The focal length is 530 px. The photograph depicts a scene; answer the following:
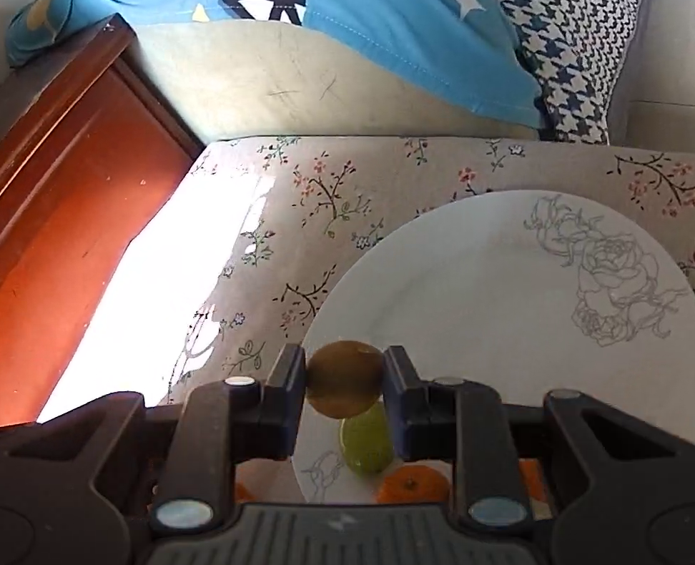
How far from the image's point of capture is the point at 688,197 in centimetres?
23.6

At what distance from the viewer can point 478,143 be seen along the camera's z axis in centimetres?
31.9

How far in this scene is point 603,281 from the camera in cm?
23.5

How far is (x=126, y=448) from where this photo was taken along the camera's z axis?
0.077 m

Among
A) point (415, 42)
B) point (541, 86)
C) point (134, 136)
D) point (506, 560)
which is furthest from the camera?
point (134, 136)

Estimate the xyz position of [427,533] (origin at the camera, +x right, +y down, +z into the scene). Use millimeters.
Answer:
(9, 29, 56)

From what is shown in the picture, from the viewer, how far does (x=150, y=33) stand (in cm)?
39.4

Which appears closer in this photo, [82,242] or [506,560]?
[506,560]

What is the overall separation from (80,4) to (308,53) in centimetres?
24.8

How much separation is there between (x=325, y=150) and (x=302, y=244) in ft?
0.265

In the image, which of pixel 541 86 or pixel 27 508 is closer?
pixel 27 508

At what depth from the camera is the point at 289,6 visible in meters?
0.294

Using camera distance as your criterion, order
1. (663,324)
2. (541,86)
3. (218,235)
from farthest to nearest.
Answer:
(218,235) → (541,86) → (663,324)

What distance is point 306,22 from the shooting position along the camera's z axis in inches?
11.59

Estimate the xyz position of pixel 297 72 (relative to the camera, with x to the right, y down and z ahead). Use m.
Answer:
(-0.035, -0.149, 0.357)

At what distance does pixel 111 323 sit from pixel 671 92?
0.834m

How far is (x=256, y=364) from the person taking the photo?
0.325 m

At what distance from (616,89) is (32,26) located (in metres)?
0.667

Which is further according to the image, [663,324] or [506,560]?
[663,324]

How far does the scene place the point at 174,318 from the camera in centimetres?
38.7

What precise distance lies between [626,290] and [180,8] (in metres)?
0.345

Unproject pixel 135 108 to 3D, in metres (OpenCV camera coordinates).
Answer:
(-0.196, -0.158, 0.445)

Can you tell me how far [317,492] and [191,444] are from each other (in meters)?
0.185
